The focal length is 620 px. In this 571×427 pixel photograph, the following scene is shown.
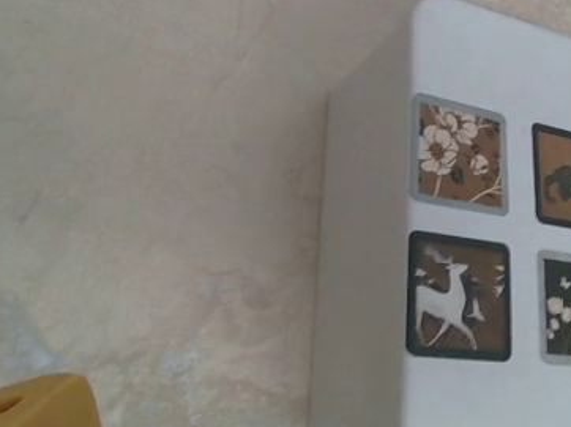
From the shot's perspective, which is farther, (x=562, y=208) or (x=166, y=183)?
(x=166, y=183)

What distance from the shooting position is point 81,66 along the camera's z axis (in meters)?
0.259

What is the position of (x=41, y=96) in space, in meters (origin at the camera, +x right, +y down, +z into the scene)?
(-0.095, -0.046, 0.251)

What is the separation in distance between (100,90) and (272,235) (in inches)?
3.65

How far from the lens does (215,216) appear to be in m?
0.263

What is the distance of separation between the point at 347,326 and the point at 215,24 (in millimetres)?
149

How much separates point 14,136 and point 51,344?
7.9 centimetres

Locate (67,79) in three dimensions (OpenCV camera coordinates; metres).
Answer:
(-0.087, -0.054, 0.256)

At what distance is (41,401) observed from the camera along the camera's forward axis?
3.43 inches

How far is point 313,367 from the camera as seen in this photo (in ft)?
0.858

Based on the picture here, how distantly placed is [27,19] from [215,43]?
2.99 inches

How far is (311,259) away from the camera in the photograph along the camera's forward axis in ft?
0.899

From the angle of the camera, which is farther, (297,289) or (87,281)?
(297,289)

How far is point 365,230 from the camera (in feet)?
0.743

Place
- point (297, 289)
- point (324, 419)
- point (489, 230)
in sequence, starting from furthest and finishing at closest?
point (297, 289), point (324, 419), point (489, 230)

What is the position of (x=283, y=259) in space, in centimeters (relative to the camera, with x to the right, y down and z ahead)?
(0.0, 1.9, 26.9)

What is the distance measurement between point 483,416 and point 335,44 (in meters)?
0.188

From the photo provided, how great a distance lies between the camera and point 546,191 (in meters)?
0.216

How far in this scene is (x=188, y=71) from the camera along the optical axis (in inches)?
10.75

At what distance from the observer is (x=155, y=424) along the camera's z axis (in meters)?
0.240

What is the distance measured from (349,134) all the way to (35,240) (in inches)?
5.03

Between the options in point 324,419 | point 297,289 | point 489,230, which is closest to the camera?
point 489,230

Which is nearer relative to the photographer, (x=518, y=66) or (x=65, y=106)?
(x=518, y=66)
